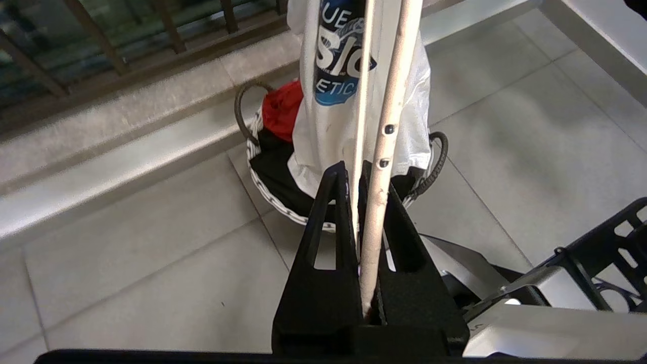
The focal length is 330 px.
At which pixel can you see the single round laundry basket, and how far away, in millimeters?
(265, 189), 641 millimeters

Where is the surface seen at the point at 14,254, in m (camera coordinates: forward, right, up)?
(0.867, -0.827, -0.185)

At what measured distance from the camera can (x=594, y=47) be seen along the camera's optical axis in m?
1.186

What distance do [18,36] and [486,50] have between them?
1.295m

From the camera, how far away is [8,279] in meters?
0.848

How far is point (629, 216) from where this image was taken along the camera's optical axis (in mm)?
654

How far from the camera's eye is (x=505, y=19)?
4.014 feet

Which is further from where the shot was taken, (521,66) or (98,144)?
(521,66)

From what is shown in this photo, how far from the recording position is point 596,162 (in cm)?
107.2

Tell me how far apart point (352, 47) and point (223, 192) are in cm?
69.6

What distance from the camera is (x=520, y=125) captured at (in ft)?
3.596

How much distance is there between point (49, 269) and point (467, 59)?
1.438 metres

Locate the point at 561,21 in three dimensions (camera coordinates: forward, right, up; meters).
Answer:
(1.226, 0.884, 0.613)

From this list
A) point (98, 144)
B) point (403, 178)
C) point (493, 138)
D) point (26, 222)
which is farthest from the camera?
point (493, 138)

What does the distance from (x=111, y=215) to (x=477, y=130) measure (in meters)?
1.146

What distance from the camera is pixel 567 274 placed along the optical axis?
0.589 metres

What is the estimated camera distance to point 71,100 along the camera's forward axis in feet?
2.272

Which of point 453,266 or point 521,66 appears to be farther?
point 521,66
